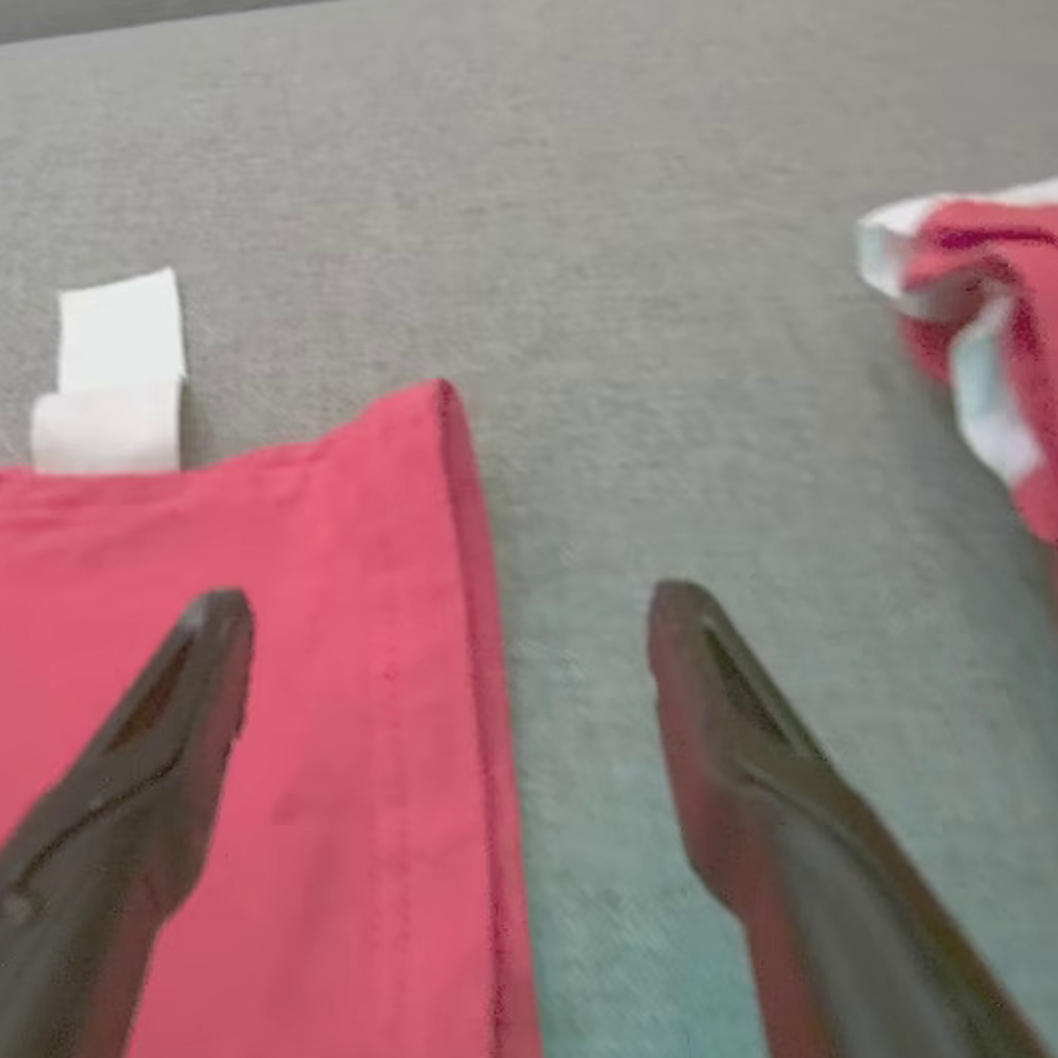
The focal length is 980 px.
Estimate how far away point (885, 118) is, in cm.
23.5
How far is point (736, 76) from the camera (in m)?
0.251
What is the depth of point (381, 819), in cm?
14.5
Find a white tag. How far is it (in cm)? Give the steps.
Location: (116, 379)
Opposite edges: (58, 370), (184, 370)
Size in pixels = 184 - 58 = 126 px
True size ~ 2.6 cm
Distance from the camera = focal length * true size / size in pixels = 980 * 2.6 / 126 = 20.2 cm
